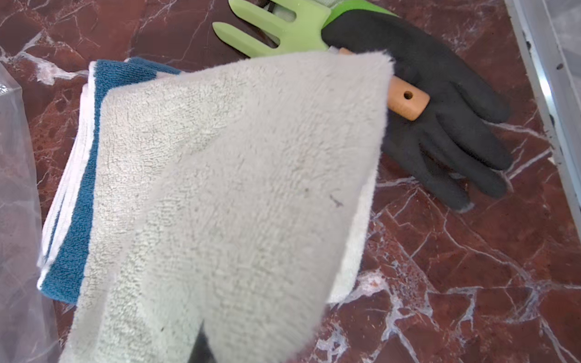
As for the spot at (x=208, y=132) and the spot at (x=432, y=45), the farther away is the spot at (x=432, y=45).
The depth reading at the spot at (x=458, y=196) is 0.283 m.
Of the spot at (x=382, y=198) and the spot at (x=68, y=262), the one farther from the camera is the spot at (x=382, y=198).
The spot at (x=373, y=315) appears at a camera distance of 0.289 m.
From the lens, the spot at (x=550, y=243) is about 0.315 m away.
